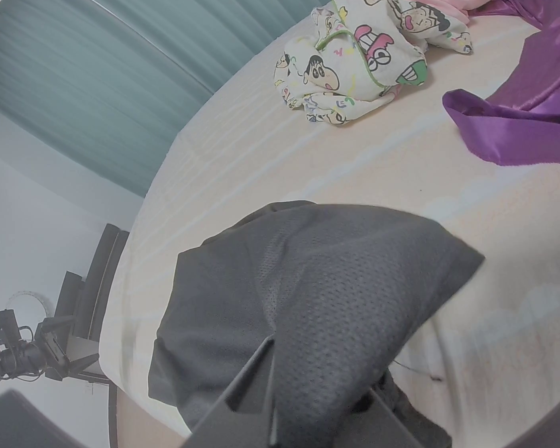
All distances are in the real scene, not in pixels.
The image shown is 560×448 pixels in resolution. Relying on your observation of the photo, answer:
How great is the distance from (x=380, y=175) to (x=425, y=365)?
0.432 feet

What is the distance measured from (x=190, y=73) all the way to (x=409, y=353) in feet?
5.95

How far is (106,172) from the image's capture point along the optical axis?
186.5cm

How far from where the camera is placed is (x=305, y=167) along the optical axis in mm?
212

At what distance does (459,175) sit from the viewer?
0.348 feet

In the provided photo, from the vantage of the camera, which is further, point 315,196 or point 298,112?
point 298,112

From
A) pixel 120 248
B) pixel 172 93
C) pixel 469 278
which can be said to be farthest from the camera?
pixel 120 248

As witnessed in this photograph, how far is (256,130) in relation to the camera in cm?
34.8

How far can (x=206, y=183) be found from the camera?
1.290 feet

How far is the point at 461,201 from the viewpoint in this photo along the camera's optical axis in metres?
0.10

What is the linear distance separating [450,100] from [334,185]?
0.11 meters

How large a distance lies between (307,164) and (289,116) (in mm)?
130

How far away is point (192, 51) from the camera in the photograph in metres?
1.13

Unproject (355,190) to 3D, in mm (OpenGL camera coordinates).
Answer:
(60, 27, -158)

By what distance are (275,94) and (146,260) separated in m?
0.49

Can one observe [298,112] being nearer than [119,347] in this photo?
Yes

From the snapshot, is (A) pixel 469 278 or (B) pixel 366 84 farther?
(B) pixel 366 84

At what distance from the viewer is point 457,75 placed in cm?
12.9

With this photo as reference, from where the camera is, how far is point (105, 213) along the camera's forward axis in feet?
6.11

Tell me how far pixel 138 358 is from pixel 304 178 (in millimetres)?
416

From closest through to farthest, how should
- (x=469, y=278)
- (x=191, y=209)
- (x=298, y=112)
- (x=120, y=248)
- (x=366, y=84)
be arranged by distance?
(x=469, y=278)
(x=366, y=84)
(x=298, y=112)
(x=191, y=209)
(x=120, y=248)

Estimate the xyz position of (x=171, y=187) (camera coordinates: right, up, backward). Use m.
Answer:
(-0.333, 0.111, -0.595)

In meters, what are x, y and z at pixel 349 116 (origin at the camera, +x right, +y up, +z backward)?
(0.068, 0.106, -0.185)
